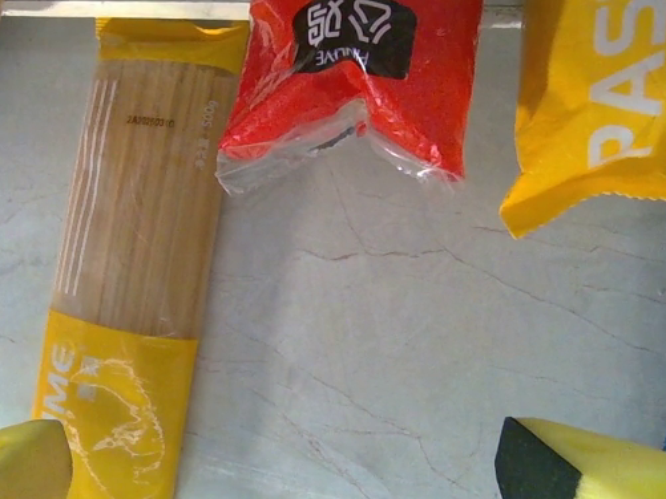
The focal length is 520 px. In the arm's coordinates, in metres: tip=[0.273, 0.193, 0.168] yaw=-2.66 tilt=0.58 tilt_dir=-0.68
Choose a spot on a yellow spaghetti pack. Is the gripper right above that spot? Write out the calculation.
Yellow spaghetti pack: pixel (610, 122)
Where the gripper would land: (367, 348)
Offset right in the picture ~ 0.071 m
Offset up in the picture ~ 0.069 m
Picture right, in the arm's axes = (cos(yaw), sin(yaw)) = (cos(-2.66), sin(-2.66)) = (-0.886, -0.463)
Picture up, in the arm's axes = (-sin(yaw), cos(yaw)) = (0.463, -0.886)
Move = offset right * picture right + offset up * picture up = 0.071 * (-0.886, -0.463) + 0.069 * (0.463, -0.886) = (-0.031, -0.094) m
Target = tip + move = (0.273, 0.193) + (-0.031, -0.094) = (0.242, 0.099) m
Length of the move = sqrt((-0.031)**2 + (-0.094)**2) = 0.099 m
Lined up (within 0.02 m)? 0.099 >= 0.02, so no
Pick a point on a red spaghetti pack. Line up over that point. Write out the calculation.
Red spaghetti pack: pixel (363, 44)
Where the gripper would land: (367, 348)
Offset right in the picture ~ 0.011 m
Offset up in the picture ~ 0.092 m
Picture right, in the arm's axes = (cos(yaw), sin(yaw)) = (cos(-2.66), sin(-2.66)) = (-0.886, -0.463)
Picture up, in the arm's axes = (-sin(yaw), cos(yaw)) = (0.463, -0.886)
Move = offset right * picture right + offset up * picture up = 0.011 * (-0.886, -0.463) + 0.092 * (0.463, -0.886) = (0.033, -0.087) m
Target = tip + move = (0.273, 0.193) + (0.033, -0.087) = (0.306, 0.106) m
Length of the move = sqrt(0.033**2 + (-0.087)**2) = 0.093 m
Lined up before the move (within 0.02 m)? 0.093 >= 0.02, so no
